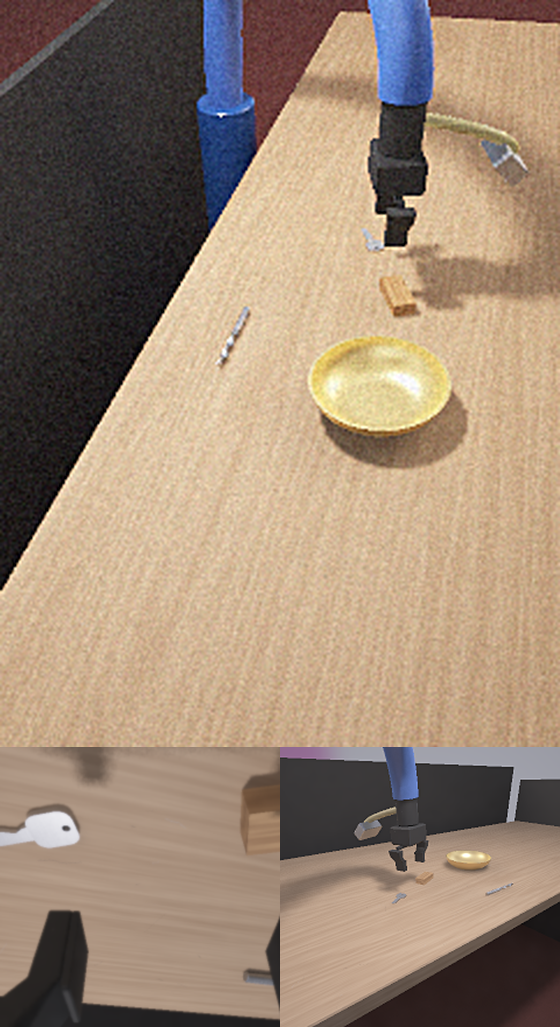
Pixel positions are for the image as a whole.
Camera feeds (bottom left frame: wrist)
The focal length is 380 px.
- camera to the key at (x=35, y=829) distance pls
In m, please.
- 0.164 m
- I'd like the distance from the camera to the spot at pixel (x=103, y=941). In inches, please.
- 9.9 in
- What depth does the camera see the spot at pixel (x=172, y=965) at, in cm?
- 28.3 cm
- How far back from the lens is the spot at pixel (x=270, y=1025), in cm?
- 67.7 cm
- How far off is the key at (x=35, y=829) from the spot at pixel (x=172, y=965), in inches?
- 6.3 in
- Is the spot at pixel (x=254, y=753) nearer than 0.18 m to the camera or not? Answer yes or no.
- yes
